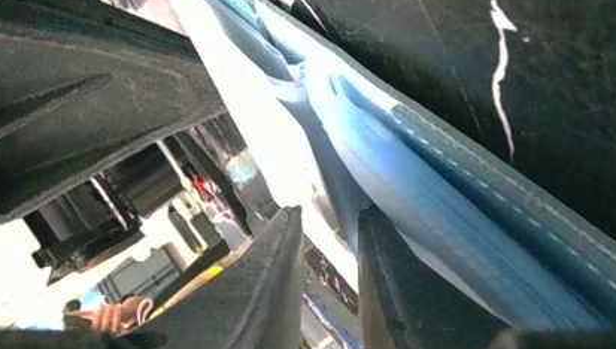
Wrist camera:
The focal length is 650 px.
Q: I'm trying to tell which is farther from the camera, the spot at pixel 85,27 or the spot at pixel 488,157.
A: The spot at pixel 85,27.
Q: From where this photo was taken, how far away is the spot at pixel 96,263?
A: 54.8 centimeters.
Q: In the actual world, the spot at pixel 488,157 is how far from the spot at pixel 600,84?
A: 2.5 centimeters.
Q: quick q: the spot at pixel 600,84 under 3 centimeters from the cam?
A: Nope.
